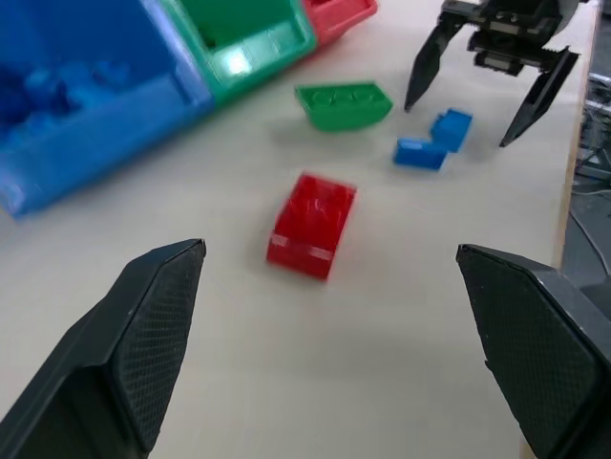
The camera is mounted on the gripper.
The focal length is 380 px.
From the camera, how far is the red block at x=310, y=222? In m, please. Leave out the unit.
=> 0.183
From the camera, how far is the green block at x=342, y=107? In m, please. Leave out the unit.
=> 0.246
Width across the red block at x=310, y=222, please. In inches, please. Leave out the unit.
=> 1.2
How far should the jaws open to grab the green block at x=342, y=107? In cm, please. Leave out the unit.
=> 3.2
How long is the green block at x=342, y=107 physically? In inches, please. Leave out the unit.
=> 2.3
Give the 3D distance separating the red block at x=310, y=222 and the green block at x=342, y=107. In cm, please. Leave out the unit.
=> 10.1
